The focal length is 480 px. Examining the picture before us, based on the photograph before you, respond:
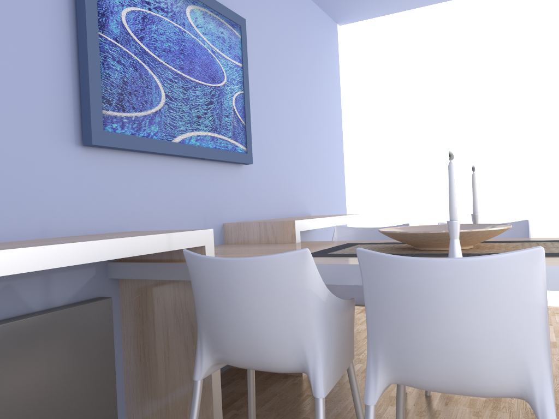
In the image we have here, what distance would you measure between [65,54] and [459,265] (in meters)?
1.64

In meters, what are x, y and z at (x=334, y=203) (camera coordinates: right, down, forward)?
(0.51, -0.06, 4.46)

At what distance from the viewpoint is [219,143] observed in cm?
269

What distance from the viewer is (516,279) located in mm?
1096

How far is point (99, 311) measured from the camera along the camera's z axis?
188 cm

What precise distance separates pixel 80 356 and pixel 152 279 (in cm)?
39

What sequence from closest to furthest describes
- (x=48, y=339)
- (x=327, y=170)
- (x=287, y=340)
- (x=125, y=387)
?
1. (x=287, y=340)
2. (x=48, y=339)
3. (x=125, y=387)
4. (x=327, y=170)

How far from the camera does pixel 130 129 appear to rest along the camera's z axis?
208 cm

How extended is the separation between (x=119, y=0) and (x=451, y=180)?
156 centimetres

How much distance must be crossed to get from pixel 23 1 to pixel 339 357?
5.40ft

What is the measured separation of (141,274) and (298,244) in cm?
86

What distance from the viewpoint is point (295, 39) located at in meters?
3.84

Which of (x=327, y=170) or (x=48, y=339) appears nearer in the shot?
(x=48, y=339)

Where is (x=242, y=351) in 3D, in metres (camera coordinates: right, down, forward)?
(-0.11, 0.43, 1.46)

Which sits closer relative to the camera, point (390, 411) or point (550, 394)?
point (550, 394)

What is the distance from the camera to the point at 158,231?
75.2 inches

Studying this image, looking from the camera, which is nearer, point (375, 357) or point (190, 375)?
point (375, 357)

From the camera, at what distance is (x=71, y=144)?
1889 millimetres

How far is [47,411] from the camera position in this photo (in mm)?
1657

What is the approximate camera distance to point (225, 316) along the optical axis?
4.74 ft

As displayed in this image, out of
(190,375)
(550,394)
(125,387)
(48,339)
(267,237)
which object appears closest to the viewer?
(550,394)

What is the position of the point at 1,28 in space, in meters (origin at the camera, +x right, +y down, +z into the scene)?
(-0.95, -0.62, 1.65)

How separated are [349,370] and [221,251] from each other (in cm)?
90
